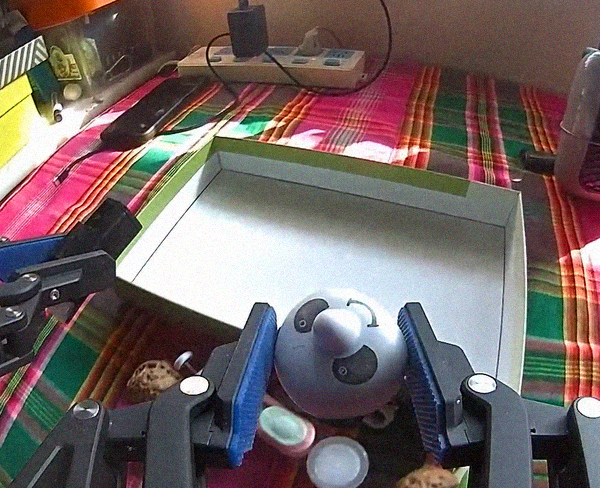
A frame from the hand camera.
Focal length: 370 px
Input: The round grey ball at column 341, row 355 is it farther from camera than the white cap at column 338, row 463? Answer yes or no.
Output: no
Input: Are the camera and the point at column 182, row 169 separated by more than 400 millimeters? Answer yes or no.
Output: no
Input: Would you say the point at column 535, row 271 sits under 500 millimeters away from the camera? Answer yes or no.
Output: yes
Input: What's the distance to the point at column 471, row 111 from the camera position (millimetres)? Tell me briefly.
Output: Looks like 367 millimeters.
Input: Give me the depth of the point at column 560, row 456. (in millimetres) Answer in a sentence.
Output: It's roughly 59 millimeters from the lens.
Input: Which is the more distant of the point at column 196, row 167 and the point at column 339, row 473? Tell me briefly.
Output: The point at column 196, row 167, by depth.
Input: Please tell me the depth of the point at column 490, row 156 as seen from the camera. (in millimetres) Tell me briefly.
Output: 308 millimeters.
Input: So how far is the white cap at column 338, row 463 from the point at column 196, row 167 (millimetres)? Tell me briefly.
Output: Estimated: 230 millimeters.
